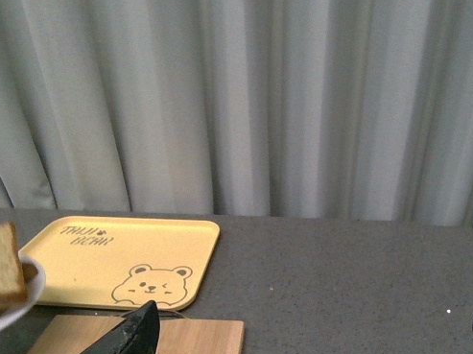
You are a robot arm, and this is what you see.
If I wanted my jaws lined up with the plate at x=36, y=283, how far would I slide sideways? Give it in millimetres.

left: 261 mm

Along the approach direction, how far is the plate at x=36, y=283 past the fingertips? Give it in millimetres.

roughly 237 mm

